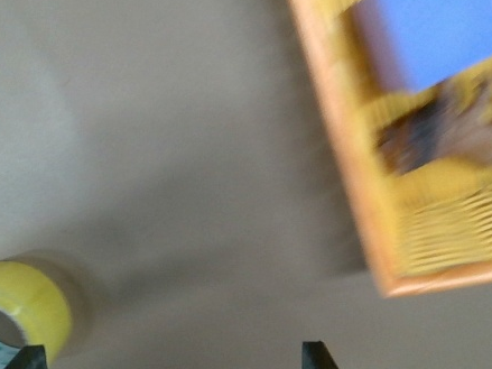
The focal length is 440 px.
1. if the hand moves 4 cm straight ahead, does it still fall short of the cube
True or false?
True.
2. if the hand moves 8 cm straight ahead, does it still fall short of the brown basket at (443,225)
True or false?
True.
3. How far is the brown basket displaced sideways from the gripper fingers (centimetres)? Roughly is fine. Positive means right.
18
